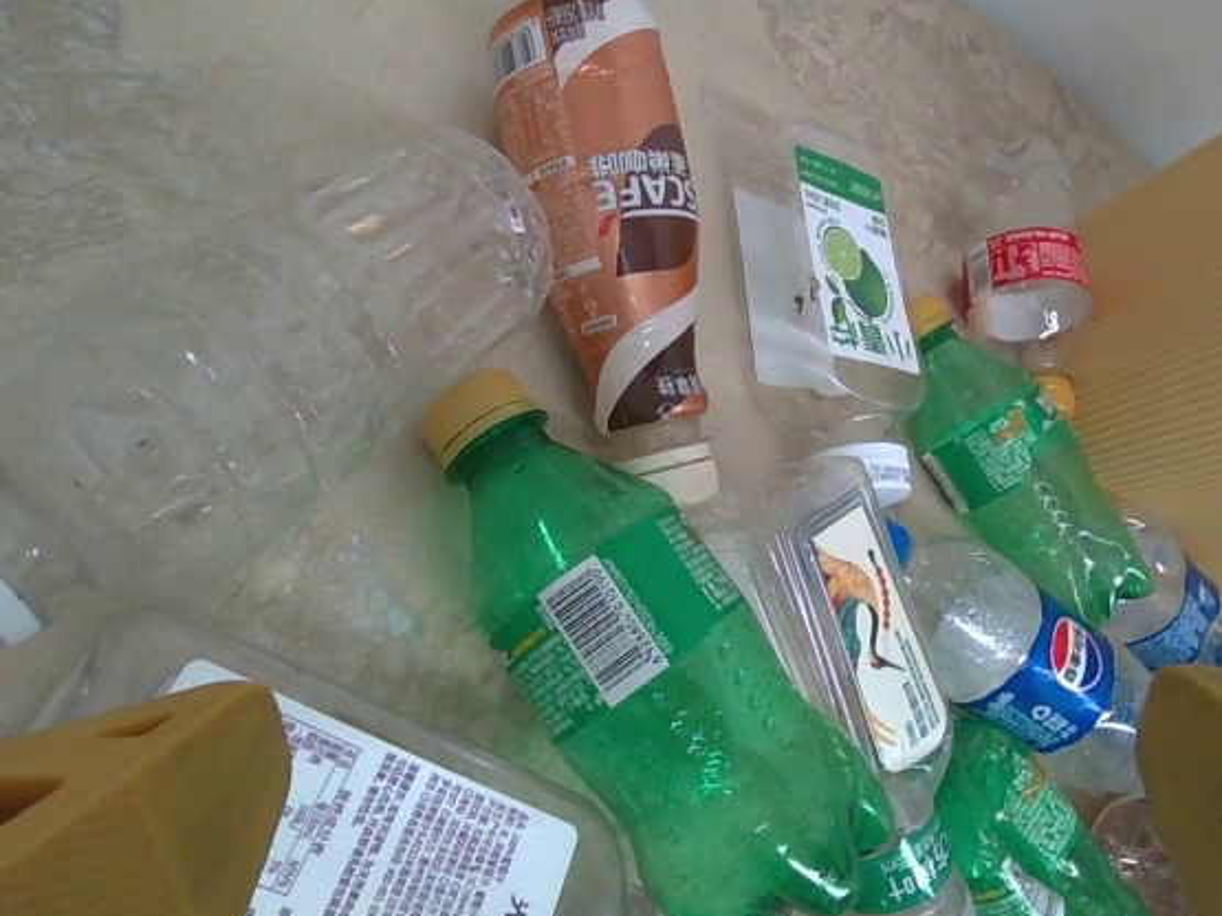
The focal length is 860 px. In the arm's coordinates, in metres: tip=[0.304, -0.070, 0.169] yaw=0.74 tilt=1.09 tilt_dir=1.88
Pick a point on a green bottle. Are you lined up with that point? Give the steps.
Green bottle: pixel (751, 809)
Spot straight below the gripper: (354, 765)
Gap right in the image ≈ 0.082 m
Gap up in the image ≈ -0.006 m
Image right, in the arm's axes = (cos(yaw), sin(yaw)) = (cos(0.74), sin(0.74)) = (0.738, 0.674)
Image up, in the arm's axes = (-sin(yaw), cos(yaw)) = (-0.674, 0.738)
Move = gap right × image right + gap up × image up = 0.082 × (0.738, 0.674) + (-0.006) × (-0.674, 0.738) = (0.065, 0.051) m
Goal = tip + move = (0.304, -0.070) + (0.065, 0.051) = (0.369, -0.019) m
Distance to move = √(0.065² + 0.051²) = 0.083 m
Lined up (within 0.02 m)? 0.083 ≥ 0.02, so no
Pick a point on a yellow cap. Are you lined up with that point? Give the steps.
Yellow cap: pixel (487, 397)
Spot straight below the gripper: (354, 765)
Gap right in the image ≈ 0.022 m
Gap up in the image ≈ 0.094 m
Image right, in the arm's axes = (cos(yaw), sin(yaw)) = (cos(0.74), sin(0.74)) = (0.738, 0.674)
Image up, in the arm's axes = (-sin(yaw), cos(yaw)) = (-0.674, 0.738)
Move = gap right × image right + gap up × image up = 0.022 × (0.738, 0.674) + 0.094 × (-0.674, 0.738) = (-0.047, 0.084) m
Goal = tip + move = (0.304, -0.070) + (-0.047, 0.084) = (0.257, 0.014) m
Distance to move = √((-0.047)² + 0.084²) = 0.096 m
Lined up (within 0.02 m)? 0.096 ≥ 0.02, so no
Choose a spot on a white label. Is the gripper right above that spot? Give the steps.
White label: pixel (908, 716)
Spot straight below the gripper: (354, 765)
Gap right in the image ≈ 0.151 m
Gap up in the image ≈ 0.020 m
Image right, in the arm's axes = (cos(yaw), sin(yaw)) = (cos(0.74), sin(0.74)) = (0.738, 0.674)
Image up, in the arm's axes = (-sin(yaw), cos(yaw)) = (-0.674, 0.738)
Move = gap right × image right + gap up × image up = 0.151 × (0.738, 0.674) + 0.020 × (-0.674, 0.738) = (0.098, 0.117) m
Goal = tip + move = (0.304, -0.070) + (0.098, 0.117) = (0.402, 0.047) m
Distance to move = √(0.098² + 0.117²) = 0.153 m
Lined up (within 0.02 m)? 0.153 ≥ 0.02, so no
